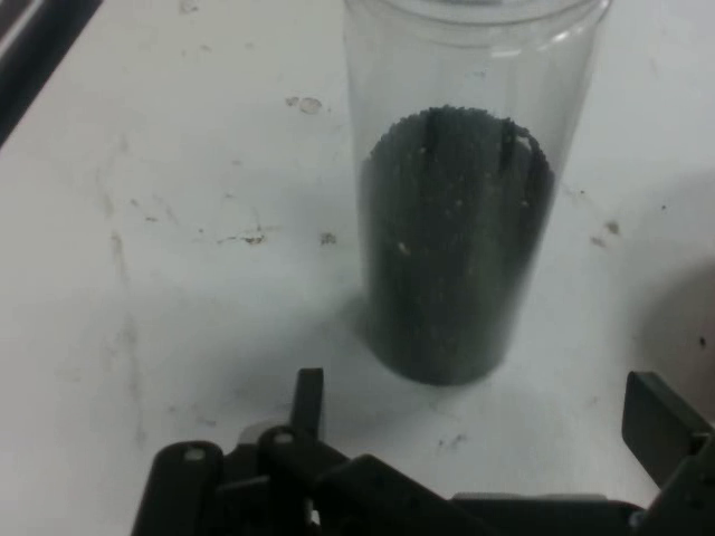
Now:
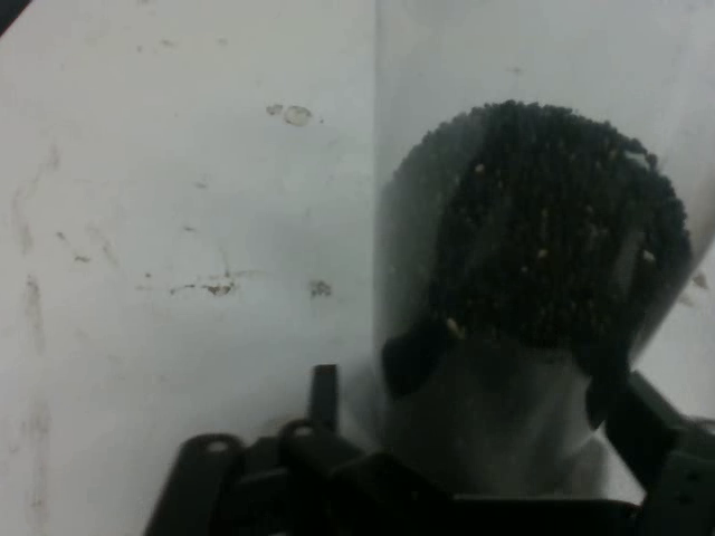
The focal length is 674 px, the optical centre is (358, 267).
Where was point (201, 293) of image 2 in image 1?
[240, 243]
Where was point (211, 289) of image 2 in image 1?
[248, 240]
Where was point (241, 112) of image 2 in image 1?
[266, 103]
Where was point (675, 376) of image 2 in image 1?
[587, 297]
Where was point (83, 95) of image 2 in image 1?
[141, 92]
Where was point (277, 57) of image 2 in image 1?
[293, 57]
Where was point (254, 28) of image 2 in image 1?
[274, 33]
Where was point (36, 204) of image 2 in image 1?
[113, 179]
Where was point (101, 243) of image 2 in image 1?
[164, 208]
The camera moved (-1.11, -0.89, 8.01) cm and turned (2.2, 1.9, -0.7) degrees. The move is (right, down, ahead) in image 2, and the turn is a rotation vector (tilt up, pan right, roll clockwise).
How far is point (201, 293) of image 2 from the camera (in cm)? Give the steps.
Match in image 1: (240, 243)
Lens distortion: small
With the camera's turn undone = (240, 243) rotated by (-2.2, -1.9, 0.7) degrees = (217, 267)
Shift in y = 267 - 293 = -26 px
Pixels from centre = 267 - 267 = 0 px
Depth = (focal length × move down - pixels from centre × move ahead) / shift = (674 × (-0.89) - 0 × 8.01) / (-26) = (-599.86 - 0) / (-26) = -599.86 / (-26) = 23.1 cm
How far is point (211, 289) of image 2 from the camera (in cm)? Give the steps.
Match in image 1: (248, 240)
Lens distortion: small
With the camera's turn undone = (248, 240) rotated by (-2.2, -1.9, 0.7) degrees = (225, 264)
Shift in y = 264 - 289 = -25 px
Pixels from centre = 264 - 267 = -3 px
Depth = (focal length × move down - pixels from centre × move ahead) / shift = (674 × (-0.89) - (-3) × 8.01) / (-25) = (-599.86 - (-24.03)) / (-25) = -575.83 / (-25) = 23.0 cm
